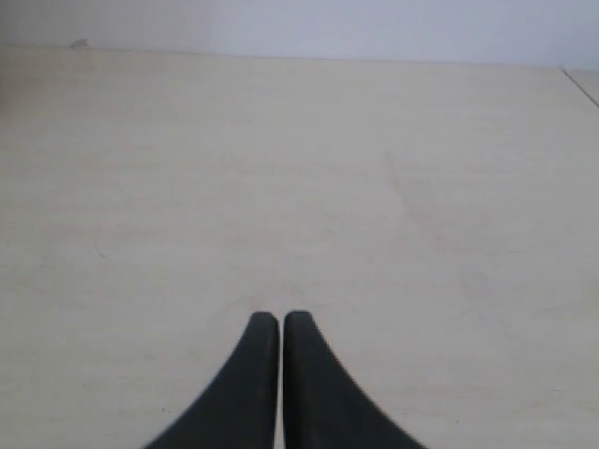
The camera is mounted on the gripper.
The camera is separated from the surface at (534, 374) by 30.7 cm.
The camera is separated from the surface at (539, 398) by 29.6 cm.
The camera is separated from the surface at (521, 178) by 46.0 cm.
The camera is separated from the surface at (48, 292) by 33.0 cm.
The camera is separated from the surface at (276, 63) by 62.0 cm.
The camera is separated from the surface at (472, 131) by 52.0 cm.
